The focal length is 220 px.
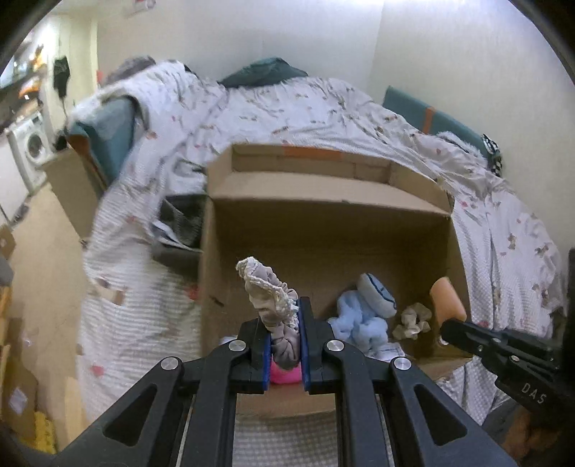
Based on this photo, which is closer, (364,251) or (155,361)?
(155,361)

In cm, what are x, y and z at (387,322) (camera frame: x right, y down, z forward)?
(13.9, 10.5, 26.4)

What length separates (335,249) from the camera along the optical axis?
0.967 ft

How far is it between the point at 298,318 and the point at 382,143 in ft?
2.732

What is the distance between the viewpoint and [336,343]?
7.8 centimetres

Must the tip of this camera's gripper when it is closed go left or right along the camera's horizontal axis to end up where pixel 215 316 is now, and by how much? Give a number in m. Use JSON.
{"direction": "left", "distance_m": 0.066}

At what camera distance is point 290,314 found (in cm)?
9.4

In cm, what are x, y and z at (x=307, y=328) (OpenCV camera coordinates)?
(0.9, 3.6, 8.9)

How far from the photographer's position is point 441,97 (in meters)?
0.853

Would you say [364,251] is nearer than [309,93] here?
Yes

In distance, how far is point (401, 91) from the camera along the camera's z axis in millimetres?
1073

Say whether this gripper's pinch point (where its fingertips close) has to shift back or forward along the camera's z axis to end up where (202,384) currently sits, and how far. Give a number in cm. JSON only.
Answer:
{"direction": "back", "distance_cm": 7.4}

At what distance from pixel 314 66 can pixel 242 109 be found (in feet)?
2.820

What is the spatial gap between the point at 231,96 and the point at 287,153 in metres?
0.954

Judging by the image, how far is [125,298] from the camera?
25.2 cm

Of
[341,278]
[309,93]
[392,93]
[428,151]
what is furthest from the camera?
[392,93]

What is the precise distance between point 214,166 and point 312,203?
104mm

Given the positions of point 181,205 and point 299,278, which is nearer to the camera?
point 299,278

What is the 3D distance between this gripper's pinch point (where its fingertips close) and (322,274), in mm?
157

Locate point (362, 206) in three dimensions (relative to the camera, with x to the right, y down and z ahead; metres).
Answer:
(0.076, -0.037, 0.206)

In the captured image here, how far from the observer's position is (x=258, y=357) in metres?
0.073

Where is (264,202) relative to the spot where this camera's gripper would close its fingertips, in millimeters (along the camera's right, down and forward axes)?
(-18, -72, 65)

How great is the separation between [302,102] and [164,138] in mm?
760

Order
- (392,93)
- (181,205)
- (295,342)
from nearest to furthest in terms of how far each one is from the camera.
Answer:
(295,342) → (181,205) → (392,93)

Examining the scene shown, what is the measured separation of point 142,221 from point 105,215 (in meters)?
0.127

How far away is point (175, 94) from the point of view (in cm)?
69.8

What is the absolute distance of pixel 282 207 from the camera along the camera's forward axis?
0.672ft
